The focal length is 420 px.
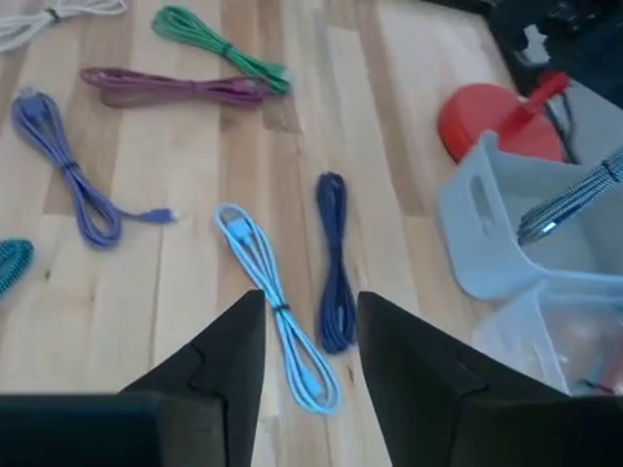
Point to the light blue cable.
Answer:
(274, 305)

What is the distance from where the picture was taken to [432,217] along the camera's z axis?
0.430 meters

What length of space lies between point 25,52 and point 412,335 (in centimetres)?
43.6

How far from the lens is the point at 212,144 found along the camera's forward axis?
1.256ft

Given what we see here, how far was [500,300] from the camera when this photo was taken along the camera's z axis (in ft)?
1.277

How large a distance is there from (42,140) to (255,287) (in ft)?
0.671

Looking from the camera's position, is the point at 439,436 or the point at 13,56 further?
the point at 13,56

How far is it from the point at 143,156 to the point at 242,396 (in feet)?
1.068

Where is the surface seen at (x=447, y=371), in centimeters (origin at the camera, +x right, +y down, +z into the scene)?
(2.1, 2.1, 6.8)

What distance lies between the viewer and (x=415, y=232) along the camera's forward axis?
0.413 m

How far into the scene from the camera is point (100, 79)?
0.354 meters

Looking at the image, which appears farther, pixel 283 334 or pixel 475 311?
pixel 475 311

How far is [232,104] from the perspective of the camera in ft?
1.362

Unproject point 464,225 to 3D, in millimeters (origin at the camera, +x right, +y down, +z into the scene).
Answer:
(135, -7, 393)

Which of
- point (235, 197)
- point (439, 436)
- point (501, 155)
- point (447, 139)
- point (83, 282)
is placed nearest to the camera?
point (439, 436)

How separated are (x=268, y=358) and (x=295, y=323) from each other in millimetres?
34

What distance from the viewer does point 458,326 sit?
1.241ft

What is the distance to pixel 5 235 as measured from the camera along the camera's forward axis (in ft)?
0.929
